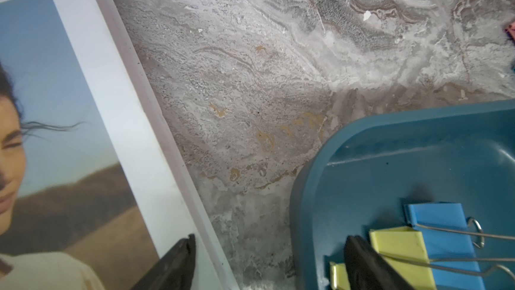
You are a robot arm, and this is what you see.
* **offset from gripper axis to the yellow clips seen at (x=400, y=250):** Right 8.5 cm and down 4.1 cm
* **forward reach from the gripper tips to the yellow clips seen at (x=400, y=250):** 2.1 cm
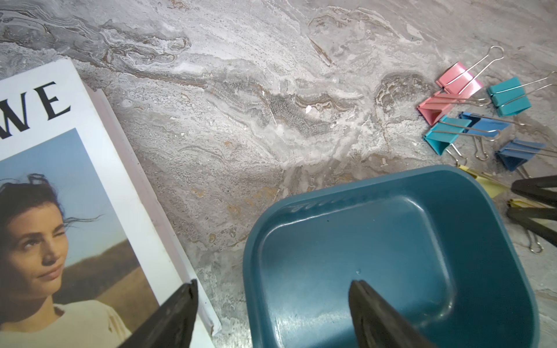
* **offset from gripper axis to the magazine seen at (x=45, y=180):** Left 17.5 cm and up 1.7 cm
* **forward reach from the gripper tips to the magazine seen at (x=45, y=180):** 6.8 cm
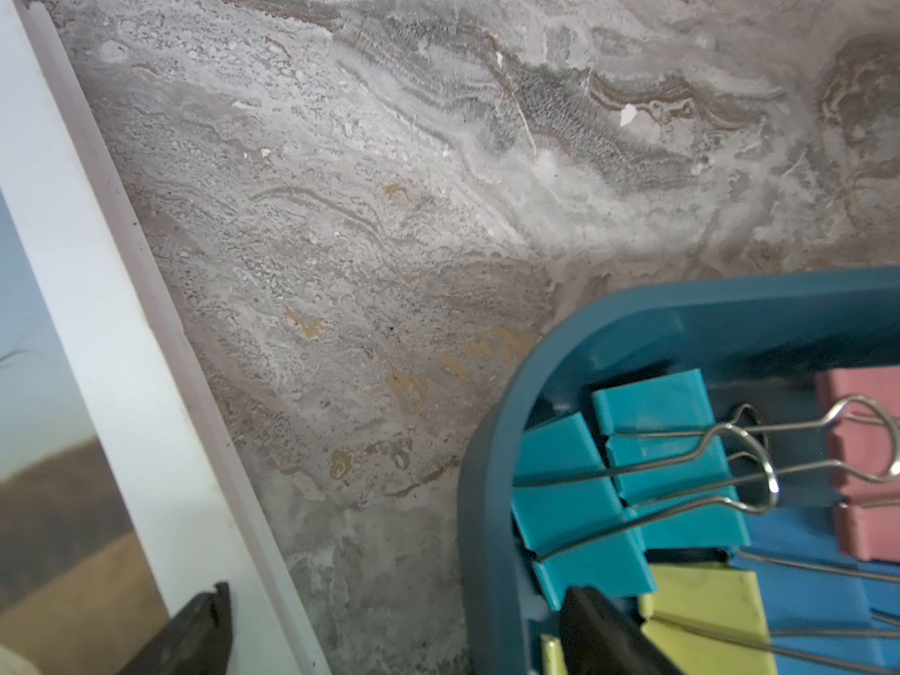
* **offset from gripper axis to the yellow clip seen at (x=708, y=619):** Right 9.1 cm and down 3.6 cm
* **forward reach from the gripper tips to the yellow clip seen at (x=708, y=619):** 1.8 cm
